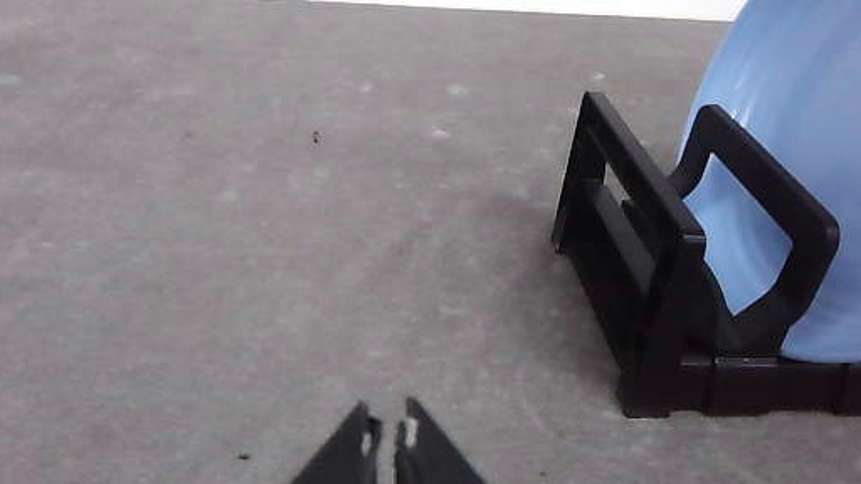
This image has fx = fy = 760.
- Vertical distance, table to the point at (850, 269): 0.043 metres
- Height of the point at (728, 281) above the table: 0.026 metres
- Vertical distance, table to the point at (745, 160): 0.072 metres
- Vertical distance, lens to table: 0.206 metres
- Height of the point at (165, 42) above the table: 0.000 metres
